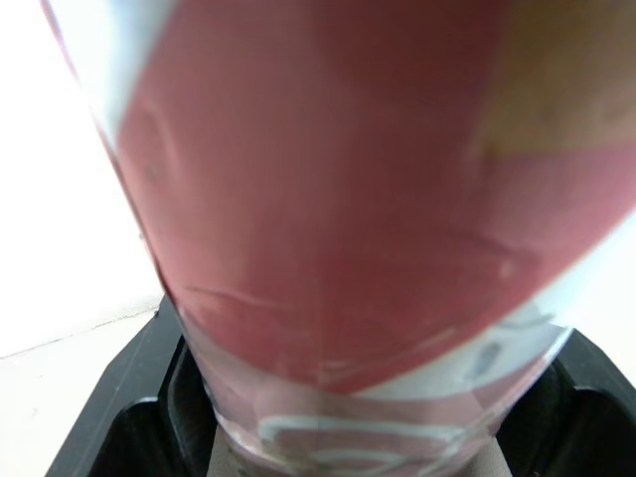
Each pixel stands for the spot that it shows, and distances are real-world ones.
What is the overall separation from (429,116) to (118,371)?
0.202 feet

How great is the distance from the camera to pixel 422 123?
0.04 meters

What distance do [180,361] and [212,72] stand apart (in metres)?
0.05

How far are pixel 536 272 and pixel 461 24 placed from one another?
0.04m

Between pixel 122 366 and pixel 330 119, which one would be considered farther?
pixel 122 366

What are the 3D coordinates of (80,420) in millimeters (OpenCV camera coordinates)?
(-36, 28, 58)

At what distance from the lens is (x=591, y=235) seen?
0.08m

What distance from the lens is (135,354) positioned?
2.63 inches

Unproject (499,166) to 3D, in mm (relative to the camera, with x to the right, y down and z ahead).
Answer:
(22, -9, 46)

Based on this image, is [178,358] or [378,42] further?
[178,358]

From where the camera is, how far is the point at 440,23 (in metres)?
0.04

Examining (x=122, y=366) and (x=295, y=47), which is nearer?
(x=295, y=47)

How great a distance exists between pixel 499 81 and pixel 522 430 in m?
0.06

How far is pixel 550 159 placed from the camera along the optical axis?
1.90 inches

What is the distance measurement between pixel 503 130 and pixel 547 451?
56 millimetres

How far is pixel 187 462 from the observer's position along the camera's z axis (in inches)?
2.57

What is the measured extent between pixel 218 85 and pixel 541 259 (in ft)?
0.17

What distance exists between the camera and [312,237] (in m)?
0.05

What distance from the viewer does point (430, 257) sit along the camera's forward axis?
0.05 meters

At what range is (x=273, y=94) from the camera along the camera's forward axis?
43 millimetres

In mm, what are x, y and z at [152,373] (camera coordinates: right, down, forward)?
(-27, 22, 63)
